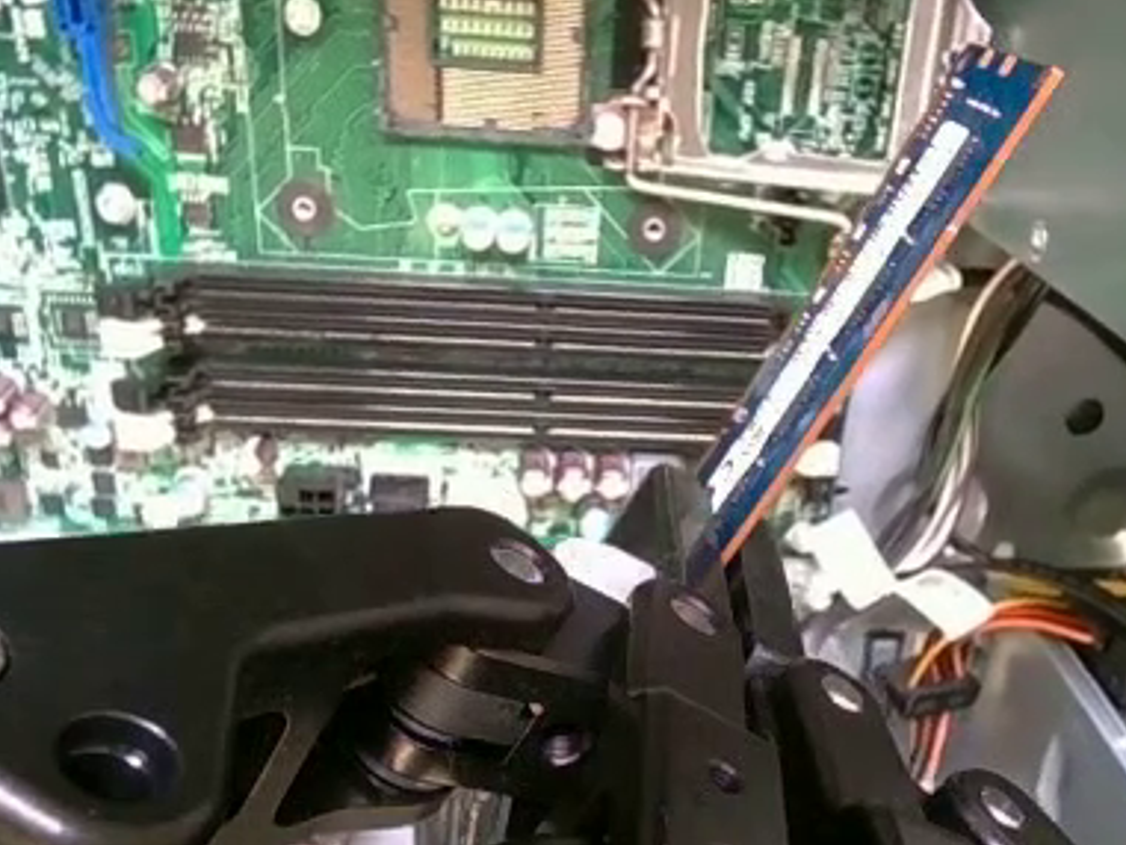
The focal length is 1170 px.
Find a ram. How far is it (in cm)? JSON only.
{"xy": [876, 282], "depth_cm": 13.8}
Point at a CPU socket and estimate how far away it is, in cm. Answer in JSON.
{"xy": [483, 22], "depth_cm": 23.2}
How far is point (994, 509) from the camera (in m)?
0.307
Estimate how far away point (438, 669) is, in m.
0.106
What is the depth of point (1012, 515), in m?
0.309
